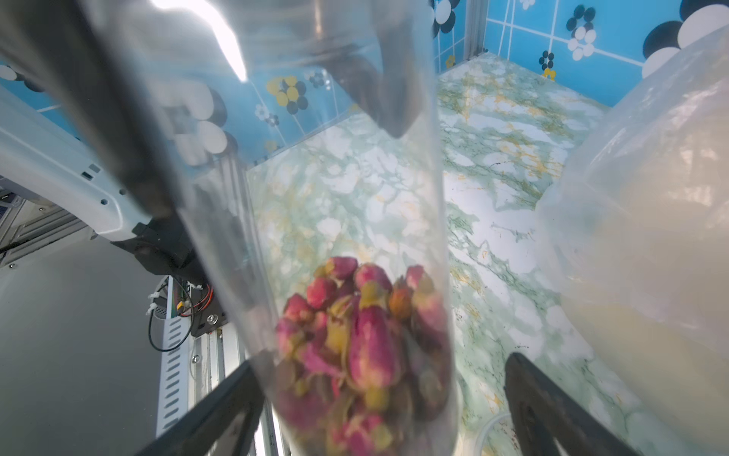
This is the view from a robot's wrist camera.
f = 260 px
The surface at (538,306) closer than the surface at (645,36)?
Yes.
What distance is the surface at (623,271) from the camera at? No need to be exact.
Approx. 14cm.
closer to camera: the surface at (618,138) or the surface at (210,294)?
The surface at (618,138).
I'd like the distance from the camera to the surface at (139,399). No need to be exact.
Approx. 34cm.
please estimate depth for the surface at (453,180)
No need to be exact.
Approx. 46cm.
